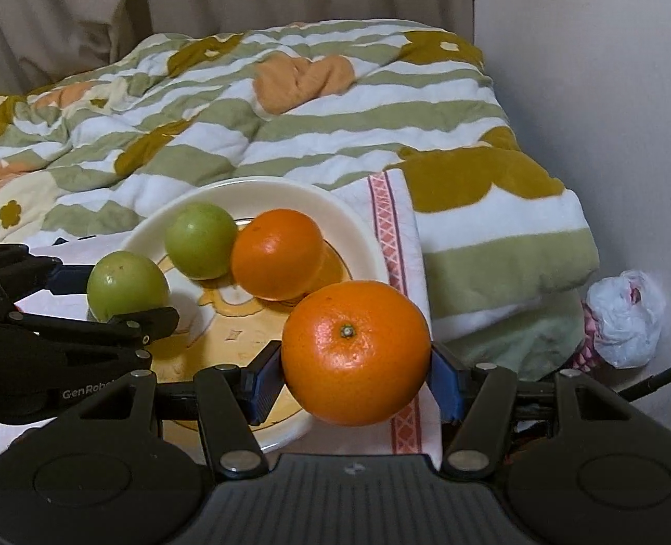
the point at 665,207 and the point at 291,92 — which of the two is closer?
the point at 665,207

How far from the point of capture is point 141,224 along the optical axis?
10.57 inches

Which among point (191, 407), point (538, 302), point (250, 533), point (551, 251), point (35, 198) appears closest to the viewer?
point (250, 533)

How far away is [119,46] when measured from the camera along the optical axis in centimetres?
103.3

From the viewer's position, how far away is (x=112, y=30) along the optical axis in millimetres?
947

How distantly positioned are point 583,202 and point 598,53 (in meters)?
0.30

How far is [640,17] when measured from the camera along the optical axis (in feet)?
1.15

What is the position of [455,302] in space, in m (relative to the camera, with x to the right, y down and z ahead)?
(0.130, 0.034, 0.409)

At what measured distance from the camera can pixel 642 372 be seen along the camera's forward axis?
49.7 cm

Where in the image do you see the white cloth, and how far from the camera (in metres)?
(402, 207), 0.299 metres

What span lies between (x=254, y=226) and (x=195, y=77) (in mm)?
848

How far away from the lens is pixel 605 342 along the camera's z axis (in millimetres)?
495

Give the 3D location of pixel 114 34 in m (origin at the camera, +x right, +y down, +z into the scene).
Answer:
(-0.755, -0.786, 0.968)

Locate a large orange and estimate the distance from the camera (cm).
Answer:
(356, 353), 11.7 cm

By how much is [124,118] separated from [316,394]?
3.093ft

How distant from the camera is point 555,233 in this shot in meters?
0.38

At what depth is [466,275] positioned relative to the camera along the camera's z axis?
15.79 inches

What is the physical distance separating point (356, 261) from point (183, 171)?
1.500 ft

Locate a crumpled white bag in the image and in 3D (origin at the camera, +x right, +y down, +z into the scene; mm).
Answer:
[626,319], at (450, 79, 479)

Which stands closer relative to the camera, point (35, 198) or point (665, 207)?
point (665, 207)
